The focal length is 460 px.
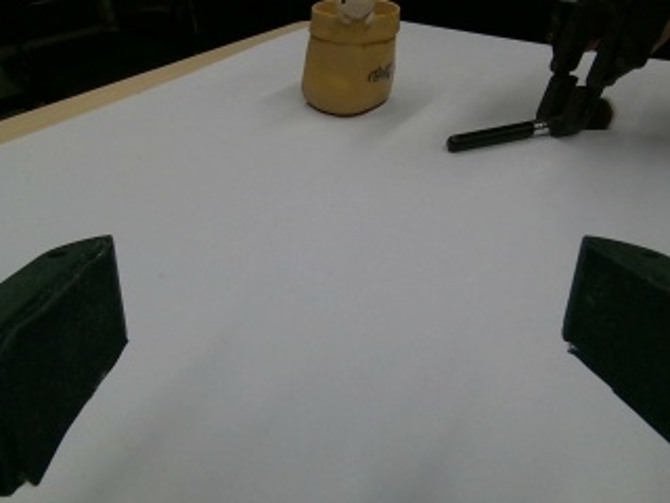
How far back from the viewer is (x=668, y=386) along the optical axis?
76 mm

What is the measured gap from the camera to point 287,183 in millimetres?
310

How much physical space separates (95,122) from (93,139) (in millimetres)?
35

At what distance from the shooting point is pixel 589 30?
13.66 inches

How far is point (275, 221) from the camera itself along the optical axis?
278 mm

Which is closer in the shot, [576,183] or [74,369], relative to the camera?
[74,369]

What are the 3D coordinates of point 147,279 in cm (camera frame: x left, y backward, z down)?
(9.9, -23.5, 1.5)

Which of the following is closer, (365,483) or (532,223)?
(365,483)

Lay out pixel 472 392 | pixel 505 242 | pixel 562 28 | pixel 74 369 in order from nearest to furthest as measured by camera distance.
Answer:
pixel 74 369, pixel 472 392, pixel 505 242, pixel 562 28

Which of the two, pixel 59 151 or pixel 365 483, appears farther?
pixel 59 151

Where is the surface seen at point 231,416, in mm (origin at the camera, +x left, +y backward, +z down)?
(41, -177, 65)

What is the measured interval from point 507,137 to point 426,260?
0.16 meters

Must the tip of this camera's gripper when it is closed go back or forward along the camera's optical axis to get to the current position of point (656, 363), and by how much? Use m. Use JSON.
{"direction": "back", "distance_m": 0.034}

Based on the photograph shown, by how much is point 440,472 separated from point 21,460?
0.14 metres

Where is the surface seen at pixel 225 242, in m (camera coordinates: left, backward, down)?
(0.064, -0.261, -0.005)

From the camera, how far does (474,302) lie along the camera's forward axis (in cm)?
22.9

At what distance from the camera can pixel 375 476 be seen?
0.16 m

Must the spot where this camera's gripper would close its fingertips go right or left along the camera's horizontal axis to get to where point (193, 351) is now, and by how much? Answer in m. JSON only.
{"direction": "left", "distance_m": 0.068}

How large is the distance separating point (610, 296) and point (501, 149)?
0.963 feet

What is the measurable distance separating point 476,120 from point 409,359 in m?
0.27

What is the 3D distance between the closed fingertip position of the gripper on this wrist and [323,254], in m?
0.14

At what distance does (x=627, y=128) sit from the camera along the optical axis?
38.8 cm

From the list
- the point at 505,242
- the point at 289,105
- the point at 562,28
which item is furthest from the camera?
the point at 289,105

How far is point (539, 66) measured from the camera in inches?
20.10

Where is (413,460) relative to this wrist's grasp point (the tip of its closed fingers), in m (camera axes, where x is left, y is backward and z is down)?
(-0.024, -0.054, 0.074)

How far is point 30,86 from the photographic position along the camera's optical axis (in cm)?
104.4

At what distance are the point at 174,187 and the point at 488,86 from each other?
12.75 inches
